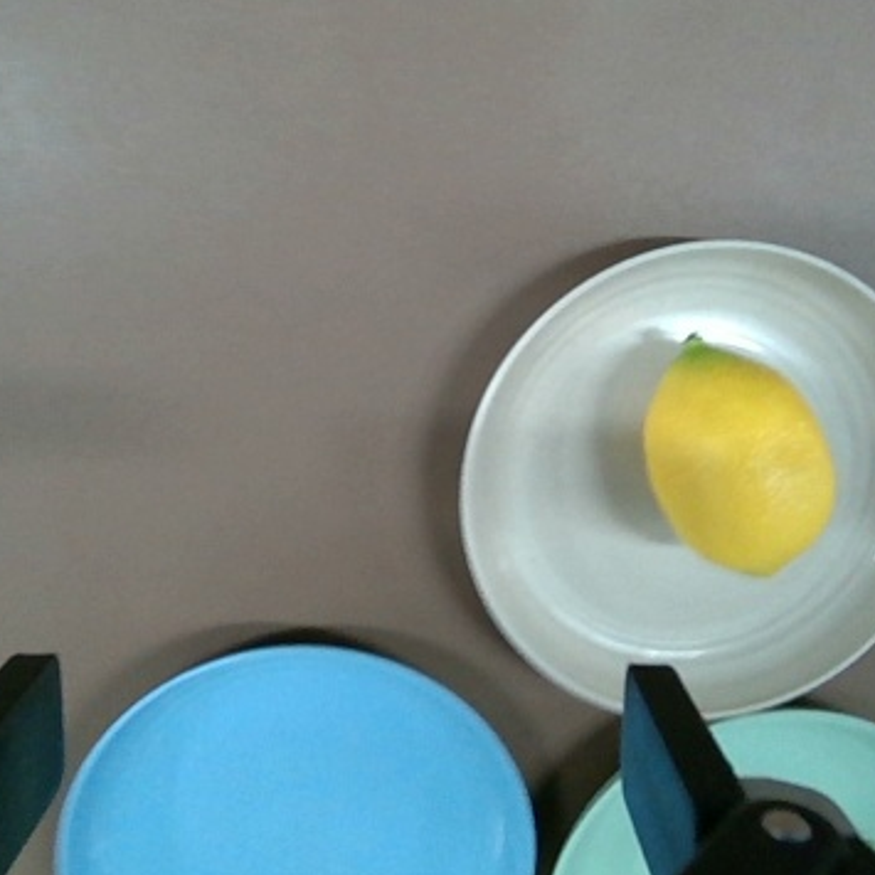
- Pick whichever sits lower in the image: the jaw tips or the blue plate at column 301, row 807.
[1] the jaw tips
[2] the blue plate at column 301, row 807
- [2]
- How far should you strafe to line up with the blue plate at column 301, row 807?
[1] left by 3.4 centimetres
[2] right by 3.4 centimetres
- [1]
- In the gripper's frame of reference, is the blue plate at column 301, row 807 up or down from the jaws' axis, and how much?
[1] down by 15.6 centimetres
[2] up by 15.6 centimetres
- [1]
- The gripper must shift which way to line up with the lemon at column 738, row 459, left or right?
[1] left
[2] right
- [2]
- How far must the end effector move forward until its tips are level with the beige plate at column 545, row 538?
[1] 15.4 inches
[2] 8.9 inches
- [2]
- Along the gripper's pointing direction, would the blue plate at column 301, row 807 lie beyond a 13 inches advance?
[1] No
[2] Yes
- [1]
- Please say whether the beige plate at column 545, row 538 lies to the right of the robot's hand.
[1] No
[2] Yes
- [2]
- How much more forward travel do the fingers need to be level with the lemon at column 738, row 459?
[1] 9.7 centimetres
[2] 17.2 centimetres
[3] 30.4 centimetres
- [2]
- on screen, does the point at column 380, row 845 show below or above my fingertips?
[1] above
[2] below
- [2]
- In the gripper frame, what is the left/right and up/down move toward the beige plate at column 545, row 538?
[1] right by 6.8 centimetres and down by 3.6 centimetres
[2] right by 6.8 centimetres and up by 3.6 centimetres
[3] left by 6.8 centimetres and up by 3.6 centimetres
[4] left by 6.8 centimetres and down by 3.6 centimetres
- [1]
